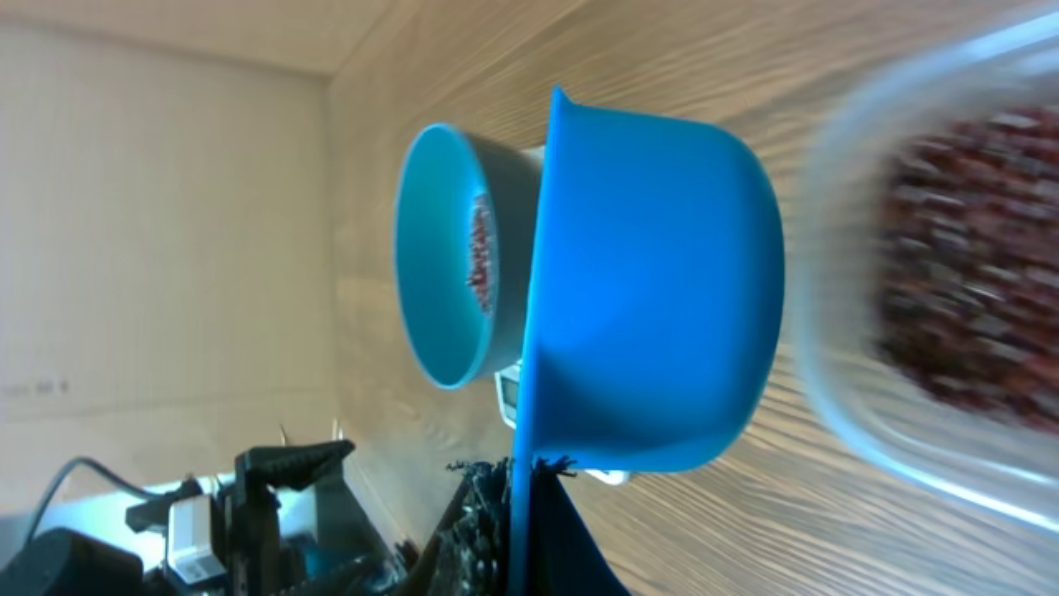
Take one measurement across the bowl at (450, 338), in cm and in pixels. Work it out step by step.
Real size ≈ 15.9 cm
Opposite edges: (447, 388), (473, 134)
Apparent size = √((473 − 447)² + (388 − 134)²) = 255 px
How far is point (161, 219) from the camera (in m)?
0.917
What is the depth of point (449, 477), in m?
0.616
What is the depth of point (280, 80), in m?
0.973
